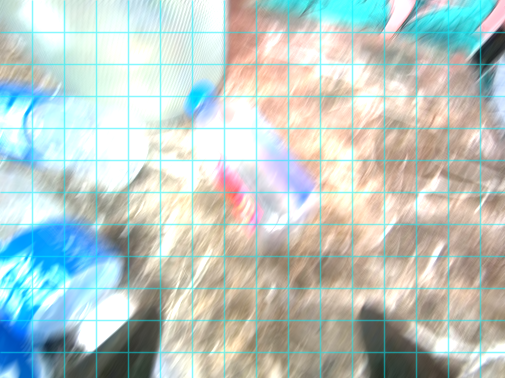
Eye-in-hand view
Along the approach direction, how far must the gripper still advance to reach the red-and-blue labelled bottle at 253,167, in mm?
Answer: 109
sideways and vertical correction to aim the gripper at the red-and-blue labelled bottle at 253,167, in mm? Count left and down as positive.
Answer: [2, -24]
